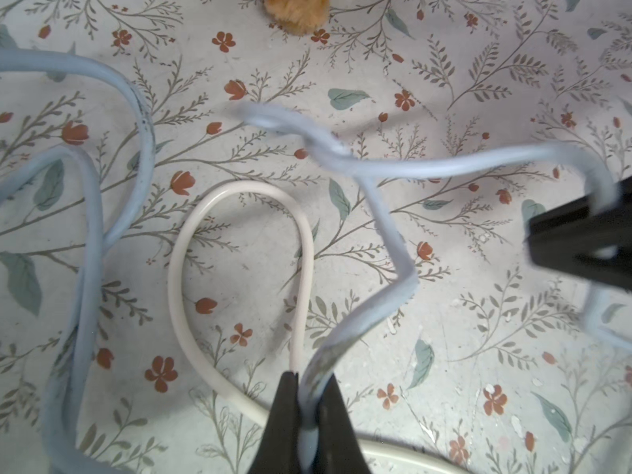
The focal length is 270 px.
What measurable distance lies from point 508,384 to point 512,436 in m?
0.03

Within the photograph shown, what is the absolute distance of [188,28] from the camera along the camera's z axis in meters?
0.19

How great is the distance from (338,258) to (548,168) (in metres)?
0.17

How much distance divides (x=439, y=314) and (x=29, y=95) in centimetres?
28.7

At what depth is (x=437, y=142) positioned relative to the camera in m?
0.19

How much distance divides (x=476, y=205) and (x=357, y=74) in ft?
0.40

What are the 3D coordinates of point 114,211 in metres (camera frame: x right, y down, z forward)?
(-0.119, -0.014, 0.156)

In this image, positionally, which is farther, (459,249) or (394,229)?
(459,249)

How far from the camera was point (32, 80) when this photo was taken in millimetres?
167

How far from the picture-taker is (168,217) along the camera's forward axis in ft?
0.52

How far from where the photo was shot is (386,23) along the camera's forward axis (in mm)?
208

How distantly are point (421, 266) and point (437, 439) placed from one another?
9.1 cm

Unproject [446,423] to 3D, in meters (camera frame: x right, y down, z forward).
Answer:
(0.074, 0.099, 0.152)

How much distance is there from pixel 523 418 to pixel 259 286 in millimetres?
171

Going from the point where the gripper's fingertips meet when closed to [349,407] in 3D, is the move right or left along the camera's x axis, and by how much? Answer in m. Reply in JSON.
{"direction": "right", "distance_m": 0.019}

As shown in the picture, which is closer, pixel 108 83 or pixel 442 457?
pixel 442 457

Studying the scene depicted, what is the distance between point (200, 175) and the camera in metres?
0.17

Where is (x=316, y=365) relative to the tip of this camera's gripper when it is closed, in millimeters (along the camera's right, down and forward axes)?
(1, -12, -12)

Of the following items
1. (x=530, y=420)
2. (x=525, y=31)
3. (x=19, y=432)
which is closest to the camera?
(x=19, y=432)

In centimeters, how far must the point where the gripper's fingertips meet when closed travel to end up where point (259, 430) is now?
7.0

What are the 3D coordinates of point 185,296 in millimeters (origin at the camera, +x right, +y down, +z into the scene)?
(-74, 31, 150)

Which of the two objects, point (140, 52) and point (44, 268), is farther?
point (140, 52)

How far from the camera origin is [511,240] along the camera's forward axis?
7.10 inches

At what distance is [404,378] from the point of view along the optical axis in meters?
0.15

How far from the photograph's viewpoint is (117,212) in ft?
0.51

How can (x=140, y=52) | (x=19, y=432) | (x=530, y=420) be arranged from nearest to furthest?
1. (x=19, y=432)
2. (x=530, y=420)
3. (x=140, y=52)

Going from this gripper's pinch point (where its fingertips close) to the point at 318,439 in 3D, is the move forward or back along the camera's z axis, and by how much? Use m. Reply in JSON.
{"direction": "back", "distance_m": 0.023}
